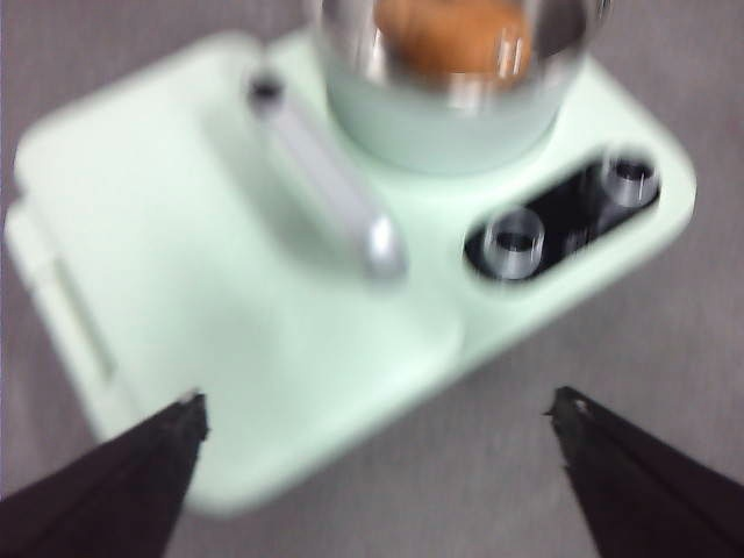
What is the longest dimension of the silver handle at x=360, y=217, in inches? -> Probably 5.1 inches.
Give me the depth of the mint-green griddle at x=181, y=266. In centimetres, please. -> Its depth is about 28.1 centimetres.
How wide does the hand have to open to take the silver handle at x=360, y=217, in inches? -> I'd estimate 0.9 inches.
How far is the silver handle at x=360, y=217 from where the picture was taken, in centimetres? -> That's 24.2 centimetres.
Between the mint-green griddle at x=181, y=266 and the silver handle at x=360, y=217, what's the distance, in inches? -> ~4.2 inches
